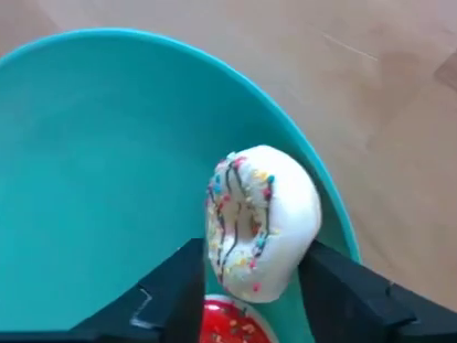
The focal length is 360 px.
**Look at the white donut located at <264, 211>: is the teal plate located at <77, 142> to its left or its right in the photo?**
left

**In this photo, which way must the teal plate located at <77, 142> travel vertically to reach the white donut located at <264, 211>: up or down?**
down

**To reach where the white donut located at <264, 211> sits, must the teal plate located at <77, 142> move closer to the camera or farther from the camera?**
closer

